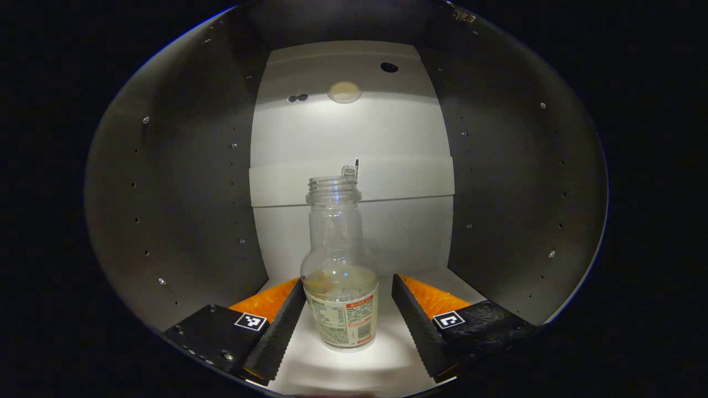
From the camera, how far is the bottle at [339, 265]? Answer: 4.3 inches
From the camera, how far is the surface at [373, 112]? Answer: 9.9 inches
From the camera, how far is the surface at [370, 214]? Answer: 10.2 inches
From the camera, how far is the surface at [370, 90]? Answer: 9.9 inches
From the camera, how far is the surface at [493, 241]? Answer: 6.9 inches
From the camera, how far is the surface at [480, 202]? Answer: 8.0 inches
